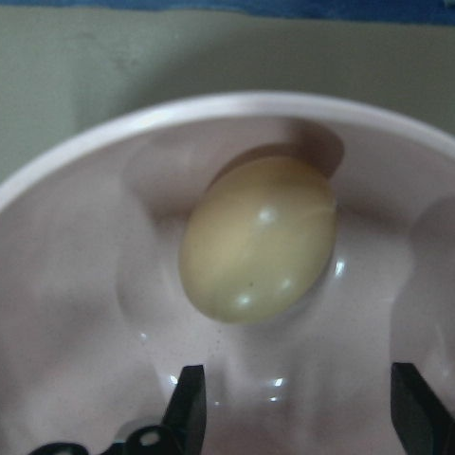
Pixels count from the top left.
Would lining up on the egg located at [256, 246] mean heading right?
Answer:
no
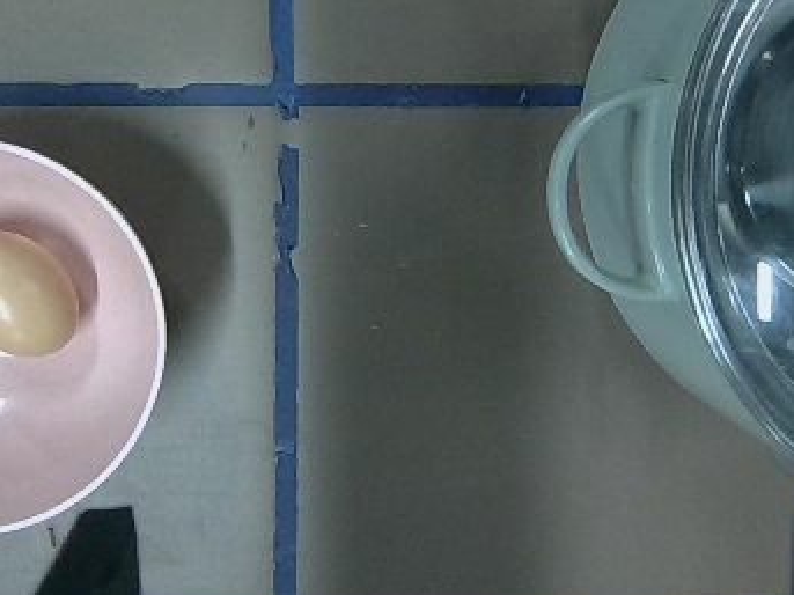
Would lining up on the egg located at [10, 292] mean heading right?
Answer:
no
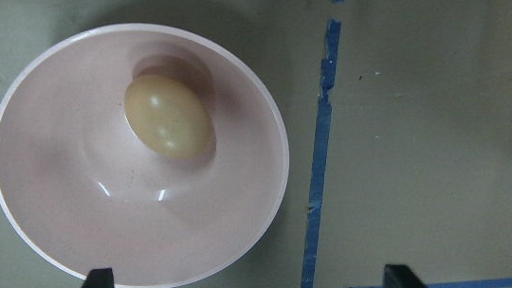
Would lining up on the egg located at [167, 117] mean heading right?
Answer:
no
